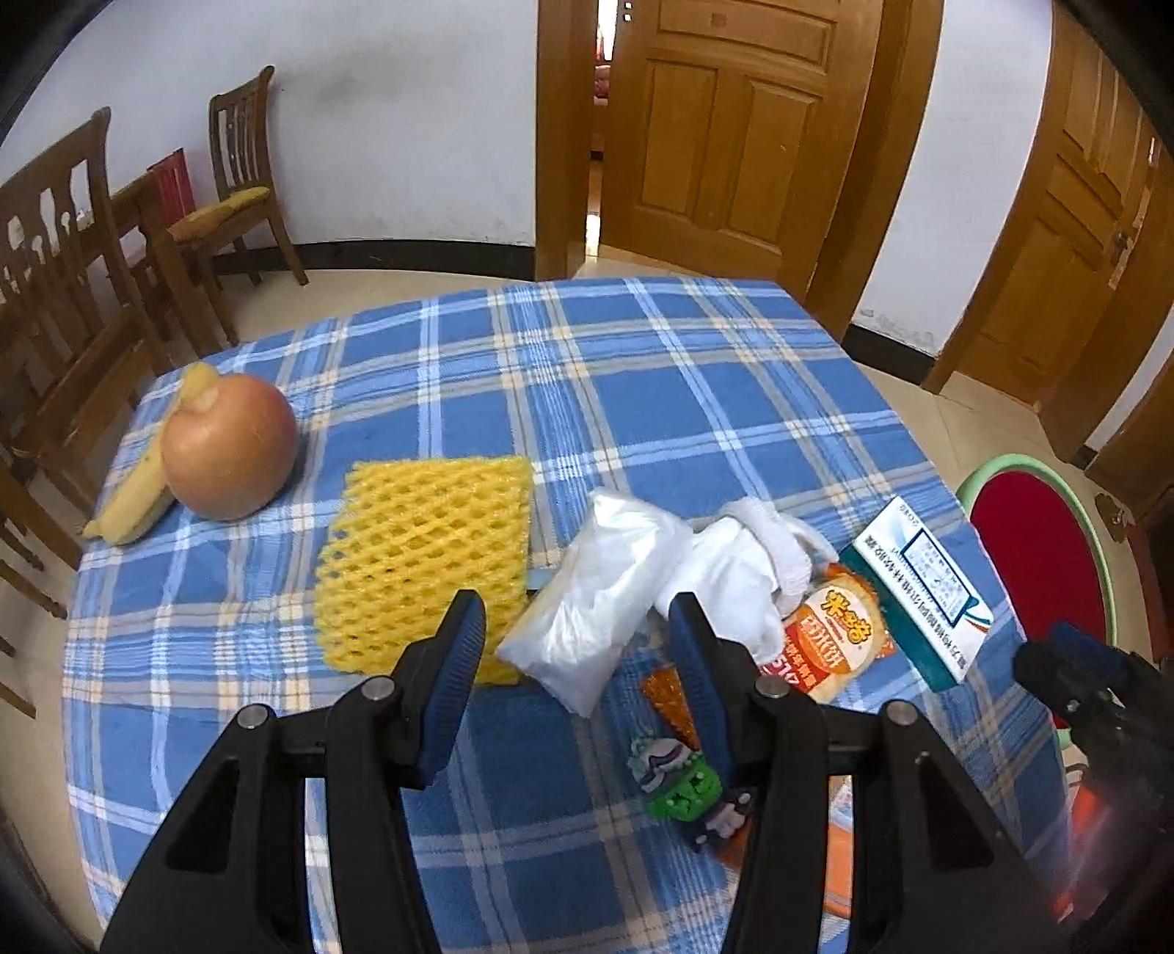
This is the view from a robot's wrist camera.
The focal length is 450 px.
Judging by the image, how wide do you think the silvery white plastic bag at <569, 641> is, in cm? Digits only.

3.0

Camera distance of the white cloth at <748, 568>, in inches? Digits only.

5.4

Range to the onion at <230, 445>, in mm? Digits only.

150

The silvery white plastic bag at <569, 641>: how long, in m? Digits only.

0.065

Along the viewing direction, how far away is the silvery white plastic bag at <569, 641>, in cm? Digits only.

12.6

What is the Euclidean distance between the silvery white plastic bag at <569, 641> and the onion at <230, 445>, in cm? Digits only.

16.1

